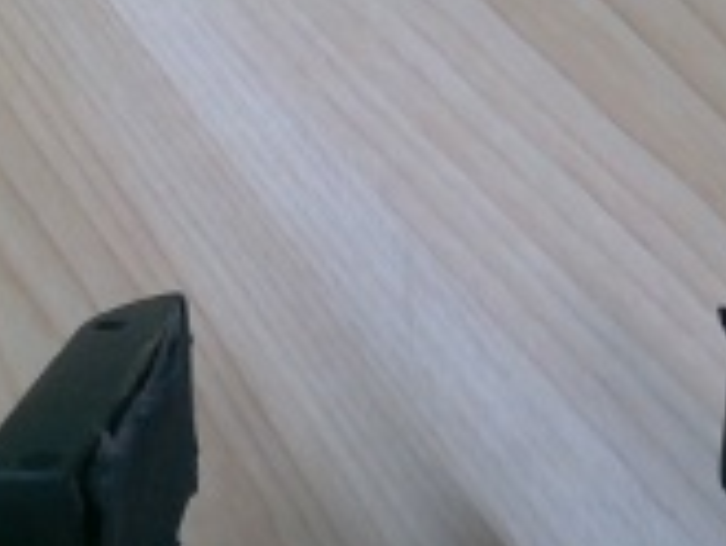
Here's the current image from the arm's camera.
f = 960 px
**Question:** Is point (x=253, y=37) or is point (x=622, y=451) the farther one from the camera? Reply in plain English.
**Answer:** Point (x=253, y=37).

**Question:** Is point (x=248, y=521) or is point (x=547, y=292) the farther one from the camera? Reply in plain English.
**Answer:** Point (x=547, y=292).

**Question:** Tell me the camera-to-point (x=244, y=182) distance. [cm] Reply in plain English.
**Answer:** Point (x=244, y=182) sits about 15.6 cm away.

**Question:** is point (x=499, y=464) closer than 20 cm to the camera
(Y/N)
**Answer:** Y

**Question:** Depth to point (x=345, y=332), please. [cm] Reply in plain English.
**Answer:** Roughly 14.8 cm from the viewpoint.

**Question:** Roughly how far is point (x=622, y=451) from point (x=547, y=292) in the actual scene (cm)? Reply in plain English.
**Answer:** Roughly 2.8 cm in a straight line.

